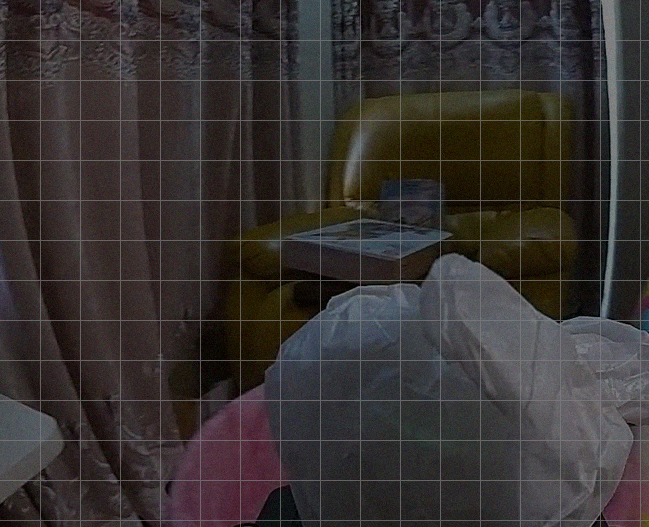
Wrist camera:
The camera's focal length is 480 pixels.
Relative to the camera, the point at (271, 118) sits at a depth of 1.51 meters.
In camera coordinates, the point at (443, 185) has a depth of 1.40 meters.
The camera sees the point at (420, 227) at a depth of 1.37 meters.
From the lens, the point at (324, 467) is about 0.07 meters away.
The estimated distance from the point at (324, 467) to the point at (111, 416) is 0.99 meters.
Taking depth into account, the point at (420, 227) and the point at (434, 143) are 0.34 meters apart.
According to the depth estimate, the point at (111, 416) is 0.91 meters from the camera.
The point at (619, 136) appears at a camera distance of 1.35 meters.
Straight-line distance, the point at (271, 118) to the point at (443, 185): 0.60 meters.
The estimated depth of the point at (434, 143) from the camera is 1.52 meters.
